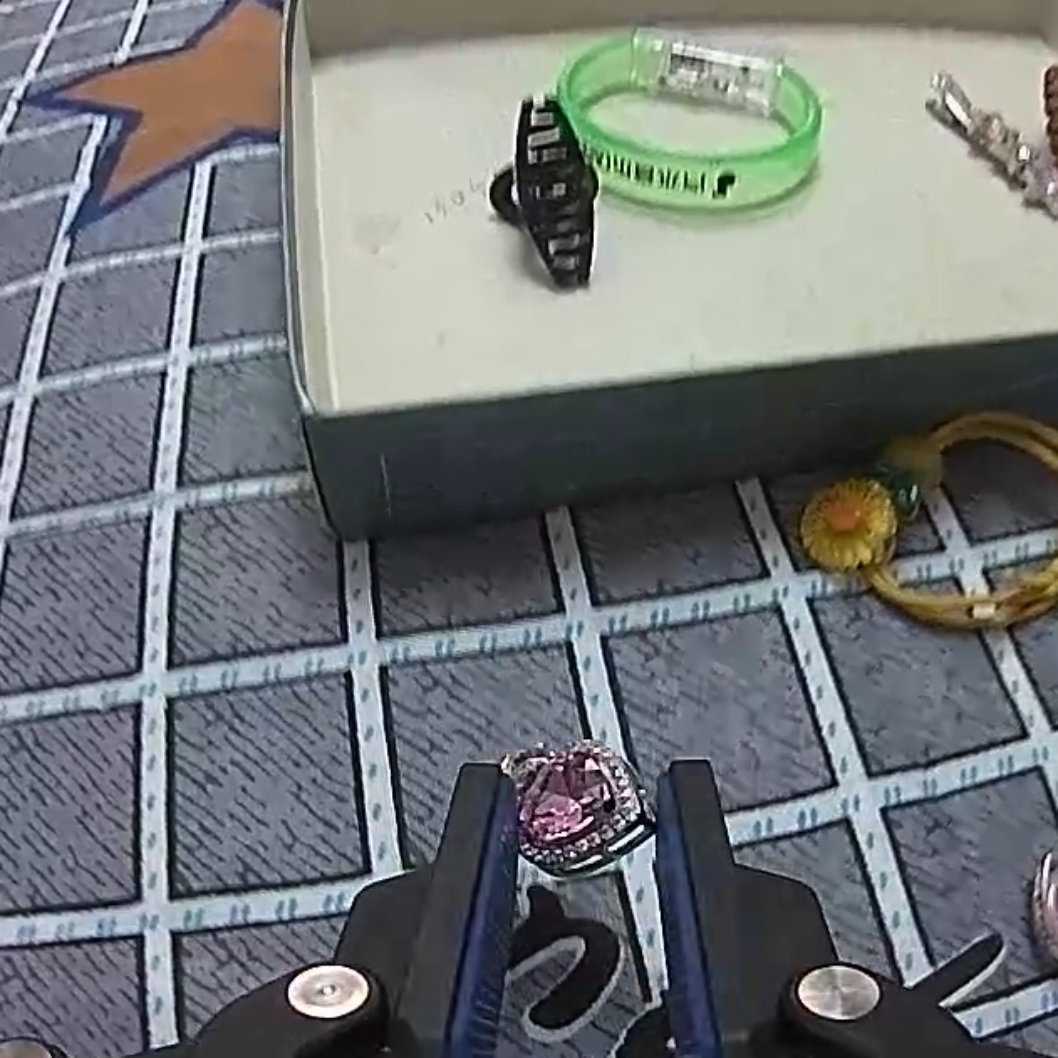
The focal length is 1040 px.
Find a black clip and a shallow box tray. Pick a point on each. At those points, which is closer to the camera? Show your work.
Black clip: pixel (554, 197), depth ≈ 23.1 cm
Shallow box tray: pixel (745, 423), depth ≈ 19.1 cm
Compare the depths: 19.1 < 23.1
Answer: shallow box tray
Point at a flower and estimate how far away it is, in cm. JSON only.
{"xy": [980, 523], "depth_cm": 20.5}
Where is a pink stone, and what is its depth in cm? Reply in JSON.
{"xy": [577, 805], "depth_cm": 13.3}
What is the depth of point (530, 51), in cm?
31.2
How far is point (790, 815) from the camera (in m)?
0.166
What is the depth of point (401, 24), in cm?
30.9
